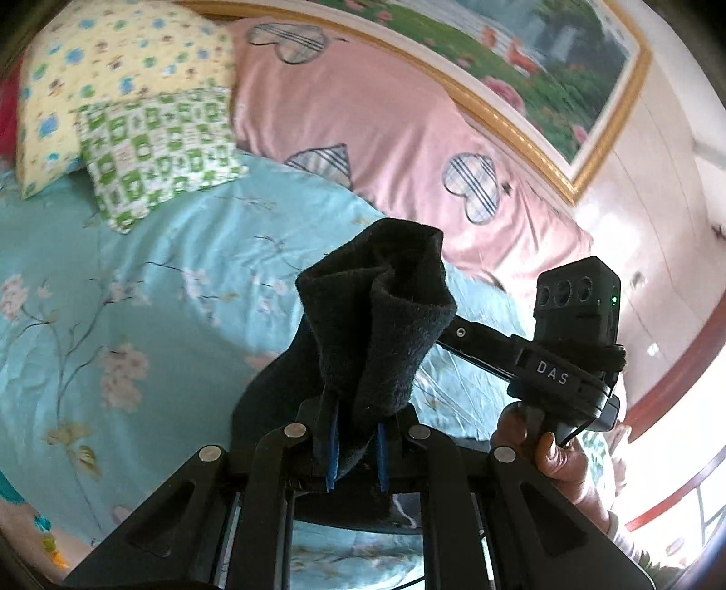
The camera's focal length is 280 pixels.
Input: Is it more than 1000 millimetres from the camera to pixel (x=490, y=232)? Reply YES or NO.
Output: NO
Input: Find a green checked pillow and give the pixel.
Output: (x=159, y=145)
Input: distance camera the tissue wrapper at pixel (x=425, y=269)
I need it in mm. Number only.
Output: not in this picture
Input: For pixel (x=472, y=194) and the pink heart-print quilt at pixel (x=386, y=136), whose distance to the camera is larger?
Output: pixel (x=472, y=194)
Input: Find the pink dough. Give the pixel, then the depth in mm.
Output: not visible
